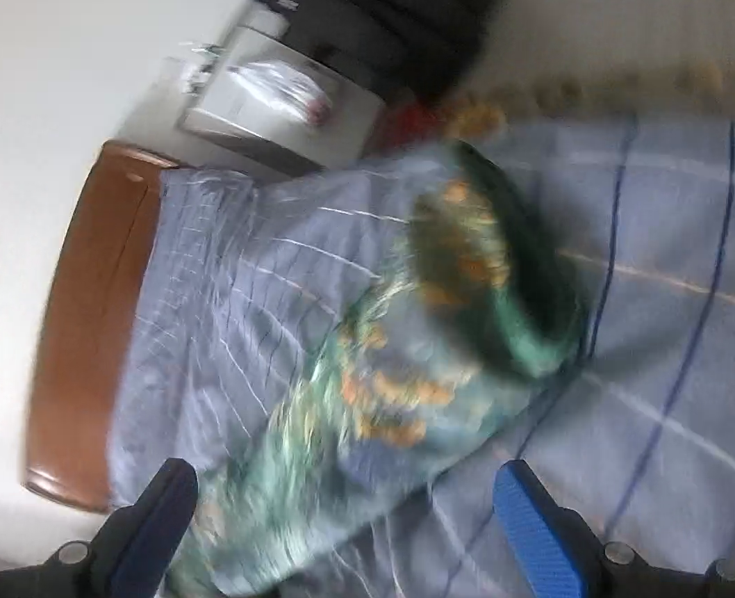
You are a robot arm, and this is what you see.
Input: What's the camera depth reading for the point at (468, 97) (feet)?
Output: Maybe 4.5 ft.
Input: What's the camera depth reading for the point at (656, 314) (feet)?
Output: Maybe 0.5 ft.
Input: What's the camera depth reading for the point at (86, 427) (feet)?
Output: Maybe 5.5 ft.
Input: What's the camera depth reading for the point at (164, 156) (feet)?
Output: Maybe 5.6 ft.
